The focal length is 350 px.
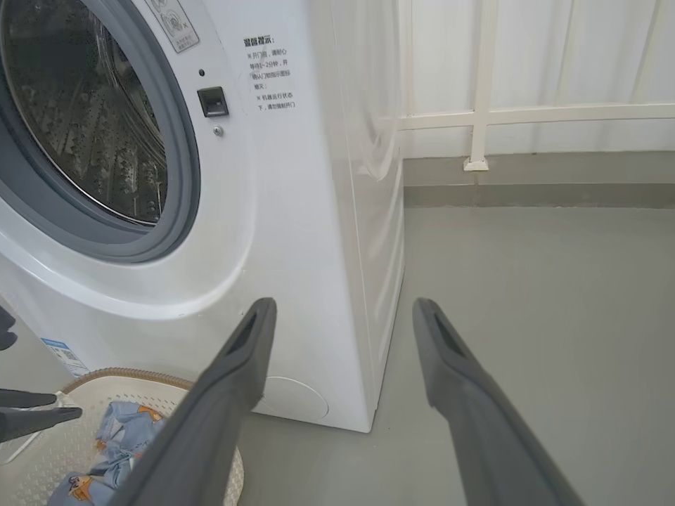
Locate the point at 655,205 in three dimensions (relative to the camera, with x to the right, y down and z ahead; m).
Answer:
(0.839, -0.125, 0.906)

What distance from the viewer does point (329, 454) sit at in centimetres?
48.3

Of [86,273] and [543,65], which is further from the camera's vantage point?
[543,65]

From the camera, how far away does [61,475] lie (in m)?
0.451

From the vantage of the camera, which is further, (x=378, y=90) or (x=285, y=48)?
(x=378, y=90)

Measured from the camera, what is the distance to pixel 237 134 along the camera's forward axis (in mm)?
284

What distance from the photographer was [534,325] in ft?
2.061

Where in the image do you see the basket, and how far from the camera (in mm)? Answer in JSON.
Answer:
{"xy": [115, 384], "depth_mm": 494}

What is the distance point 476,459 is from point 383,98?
440 millimetres

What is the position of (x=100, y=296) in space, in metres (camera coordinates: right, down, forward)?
(-0.327, 0.061, 0.471)

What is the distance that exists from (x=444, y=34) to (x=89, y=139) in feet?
2.907

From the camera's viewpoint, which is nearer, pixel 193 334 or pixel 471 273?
pixel 193 334

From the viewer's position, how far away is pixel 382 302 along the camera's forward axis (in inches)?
19.55

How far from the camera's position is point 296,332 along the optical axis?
385 mm

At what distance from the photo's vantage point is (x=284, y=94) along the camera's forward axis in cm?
23.9

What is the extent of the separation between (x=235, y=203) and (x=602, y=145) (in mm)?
1213

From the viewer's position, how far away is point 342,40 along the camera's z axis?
26.6 centimetres

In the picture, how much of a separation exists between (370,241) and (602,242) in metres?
0.713
